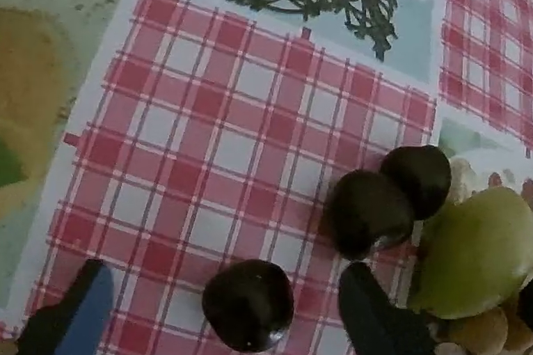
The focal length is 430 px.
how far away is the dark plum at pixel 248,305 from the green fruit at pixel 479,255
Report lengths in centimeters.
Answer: Close to 8 centimeters.
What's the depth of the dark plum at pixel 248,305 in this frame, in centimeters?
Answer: It's about 11 centimeters away.
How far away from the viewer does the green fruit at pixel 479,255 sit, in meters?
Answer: Around 0.12 meters.
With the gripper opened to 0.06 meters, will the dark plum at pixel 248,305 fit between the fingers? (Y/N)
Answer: Y
